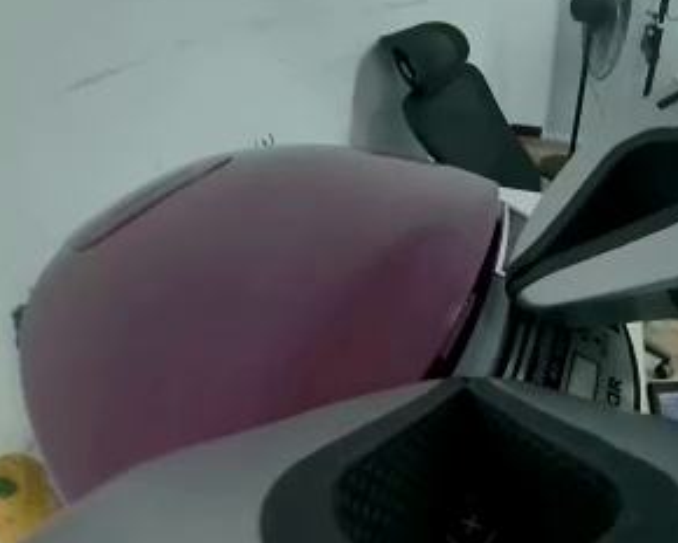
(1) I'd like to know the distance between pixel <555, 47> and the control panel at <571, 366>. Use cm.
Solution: 257.5 cm or so.
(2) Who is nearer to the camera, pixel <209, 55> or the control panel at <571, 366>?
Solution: The control panel at <571, 366> is in front.
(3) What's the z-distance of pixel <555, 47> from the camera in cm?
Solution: That's 172.9 cm.
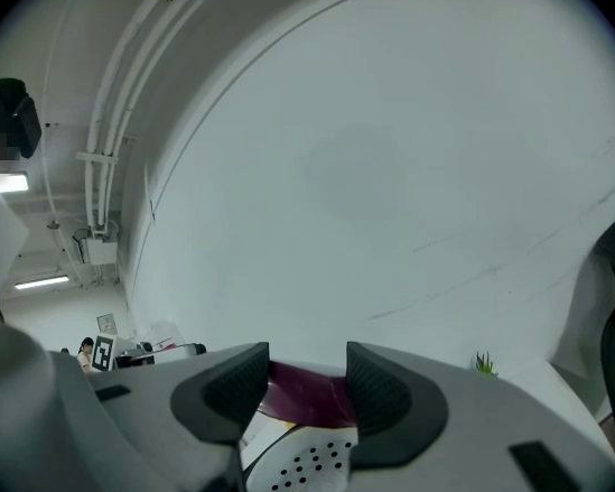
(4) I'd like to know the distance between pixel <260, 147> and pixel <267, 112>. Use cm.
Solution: 13.4 cm or so.
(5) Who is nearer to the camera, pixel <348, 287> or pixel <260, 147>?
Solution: Pixel <348, 287> is in front.
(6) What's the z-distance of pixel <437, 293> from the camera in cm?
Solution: That's 30.2 cm.
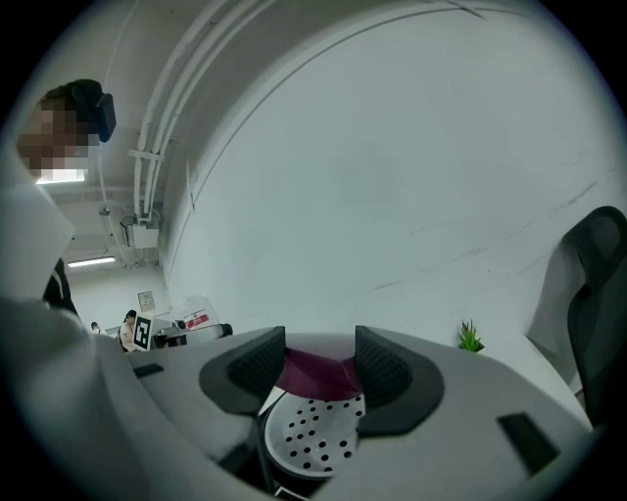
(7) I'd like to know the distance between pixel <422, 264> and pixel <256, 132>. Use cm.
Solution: 94.5 cm or so.
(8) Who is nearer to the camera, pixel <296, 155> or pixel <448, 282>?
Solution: Pixel <448, 282> is in front.
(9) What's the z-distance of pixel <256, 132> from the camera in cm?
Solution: That's 63.3 cm.
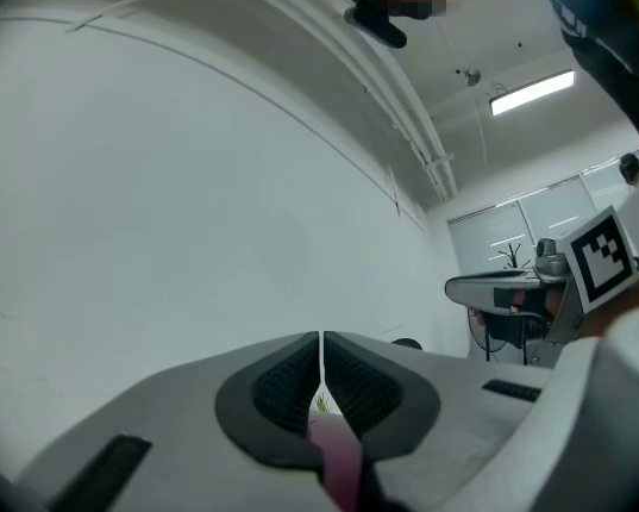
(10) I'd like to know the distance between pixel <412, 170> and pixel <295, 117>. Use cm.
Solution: 249.9 cm or so.
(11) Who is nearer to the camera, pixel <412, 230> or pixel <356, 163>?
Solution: Pixel <356, 163> is in front.
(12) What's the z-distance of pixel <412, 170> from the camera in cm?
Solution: That's 257.5 cm.
